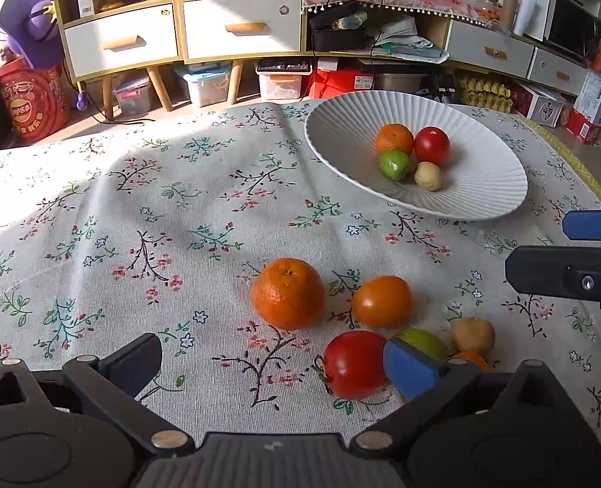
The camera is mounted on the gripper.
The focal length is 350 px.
Range to the spot at pixel [228, 367]?
Answer: 0.18 m.
Report the depth value at the spot at pixel [135, 101].
Answer: 1.04 m.
Give me the range from the camera to the spot at pixel [51, 222].
Answer: 0.25 m.
In terms of depth, which comes first from the camera: the spot at pixel [534, 215] or the spot at pixel [553, 392]?
Answer: The spot at pixel [553, 392].
Hey, which is nearer the camera, the spot at pixel [300, 228] or the spot at pixel [162, 71]?
Answer: The spot at pixel [300, 228].
